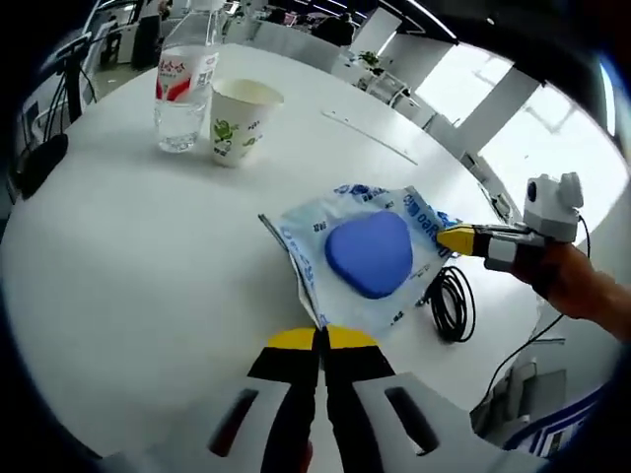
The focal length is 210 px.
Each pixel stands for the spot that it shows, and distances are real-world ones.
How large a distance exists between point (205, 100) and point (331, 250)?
0.191 m

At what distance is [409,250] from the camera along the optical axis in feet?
0.646

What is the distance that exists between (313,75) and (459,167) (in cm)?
95.1

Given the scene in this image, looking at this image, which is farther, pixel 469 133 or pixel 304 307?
pixel 469 133

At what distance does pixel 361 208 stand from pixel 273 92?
15.0 cm

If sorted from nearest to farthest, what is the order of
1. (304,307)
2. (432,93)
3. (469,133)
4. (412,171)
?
(304,307) → (412,171) → (469,133) → (432,93)

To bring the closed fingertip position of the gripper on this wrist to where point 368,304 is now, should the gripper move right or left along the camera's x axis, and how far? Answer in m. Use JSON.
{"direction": "right", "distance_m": 0.041}

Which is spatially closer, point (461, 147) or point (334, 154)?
point (334, 154)

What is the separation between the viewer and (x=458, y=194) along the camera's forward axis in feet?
1.915

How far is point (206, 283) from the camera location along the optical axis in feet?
0.426

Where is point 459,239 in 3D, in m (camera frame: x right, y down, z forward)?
(0.145, 0.005, 0.185)

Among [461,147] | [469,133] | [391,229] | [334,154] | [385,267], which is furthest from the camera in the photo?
[469,133]

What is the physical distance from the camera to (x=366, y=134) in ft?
1.418

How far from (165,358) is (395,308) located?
0.188 m

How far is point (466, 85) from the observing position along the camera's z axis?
2.149 metres

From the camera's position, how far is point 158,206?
137 mm

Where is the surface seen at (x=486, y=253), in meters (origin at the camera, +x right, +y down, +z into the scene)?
(0.170, 0.019, 0.165)

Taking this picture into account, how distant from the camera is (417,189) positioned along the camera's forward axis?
395mm

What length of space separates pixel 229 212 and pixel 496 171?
2913mm

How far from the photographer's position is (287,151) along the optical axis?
256 millimetres

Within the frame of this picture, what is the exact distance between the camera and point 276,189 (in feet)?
0.689

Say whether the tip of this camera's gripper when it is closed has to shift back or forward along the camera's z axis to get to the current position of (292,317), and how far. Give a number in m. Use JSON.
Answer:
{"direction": "forward", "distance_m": 0.023}

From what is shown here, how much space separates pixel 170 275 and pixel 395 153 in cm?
50.0

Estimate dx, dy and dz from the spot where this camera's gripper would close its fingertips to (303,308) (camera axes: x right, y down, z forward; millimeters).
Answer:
(-12, 7, 31)

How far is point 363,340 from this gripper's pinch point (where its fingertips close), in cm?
4.7

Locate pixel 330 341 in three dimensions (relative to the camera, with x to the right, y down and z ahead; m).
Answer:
(0.004, 0.047, 0.084)

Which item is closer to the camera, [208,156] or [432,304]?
[208,156]
